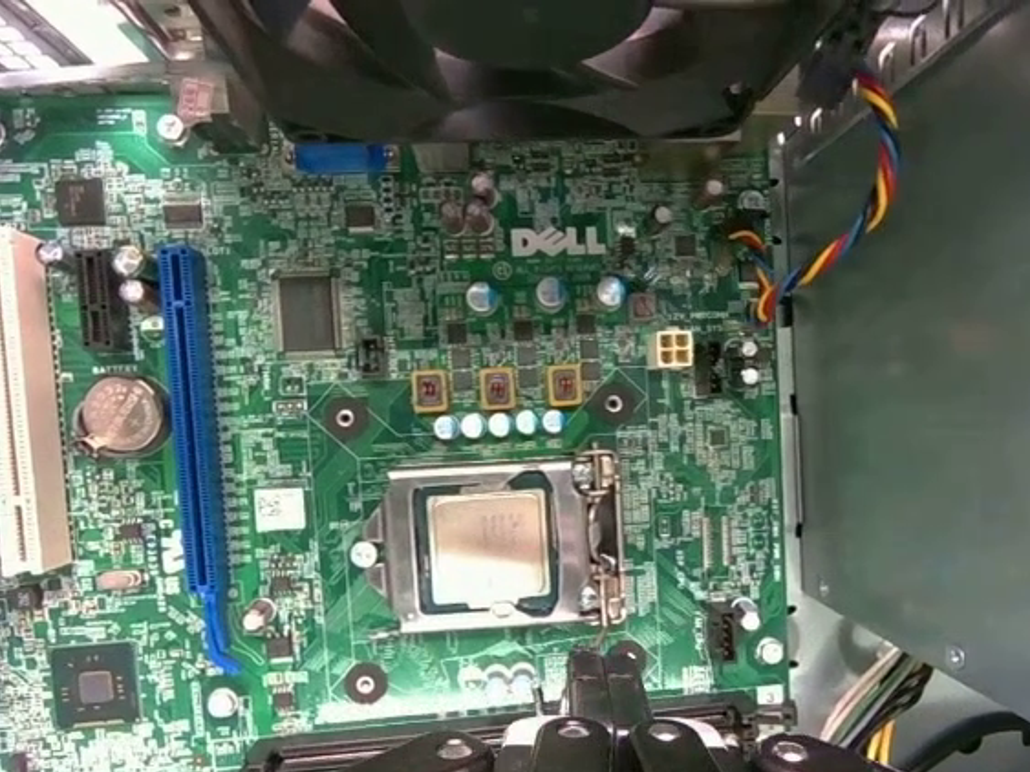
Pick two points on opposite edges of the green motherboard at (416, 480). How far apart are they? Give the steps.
Real span ≈ 20.0 cm
Edges: (66, 480), (780, 480)
Apparent span = 780 - 66 = 714 px
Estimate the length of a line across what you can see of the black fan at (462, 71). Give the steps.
Real span ≈ 9.2 cm
Edges: (238, 71), (787, 71)
Apparent span = 787 - 238 = 549 px
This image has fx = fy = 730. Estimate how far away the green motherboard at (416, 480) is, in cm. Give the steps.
Distance from the camera = focal length × real span / apparent span = 730 × 20.0 / 714 = 20.4 cm
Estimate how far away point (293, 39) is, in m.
0.120
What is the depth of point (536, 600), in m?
0.205
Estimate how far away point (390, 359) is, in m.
0.202
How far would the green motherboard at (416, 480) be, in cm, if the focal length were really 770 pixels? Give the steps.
Distance from the camera = focal length × real span / apparent span = 770 × 20.0 / 714 = 21.6 cm
